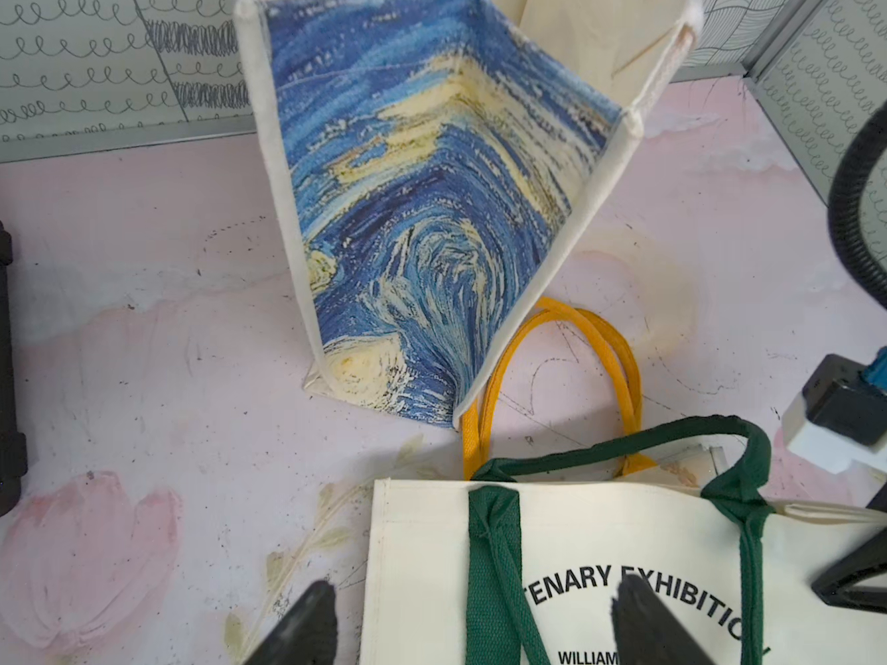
| fingertip approach offset of the bag @ (496, 565) | 5.7 inches. |
| the strap @ (615, 355) ahead of fingertips along the gripper's pointing direction | 13.2 inches. |
| the strap @ (615, 355) horizontal side vs hand | Right. |
